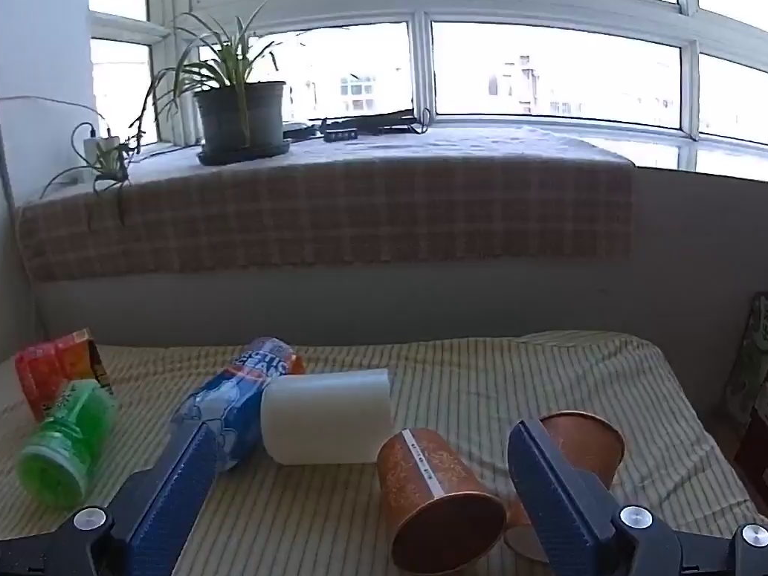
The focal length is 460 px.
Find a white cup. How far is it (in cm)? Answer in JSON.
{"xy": [327, 418], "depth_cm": 31.1}
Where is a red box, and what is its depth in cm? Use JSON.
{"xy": [56, 369], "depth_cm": 36.9}
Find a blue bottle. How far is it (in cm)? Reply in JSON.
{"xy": [230, 403], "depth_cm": 33.0}
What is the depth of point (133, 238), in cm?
57.7
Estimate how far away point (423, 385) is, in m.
0.431
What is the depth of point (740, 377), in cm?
58.3
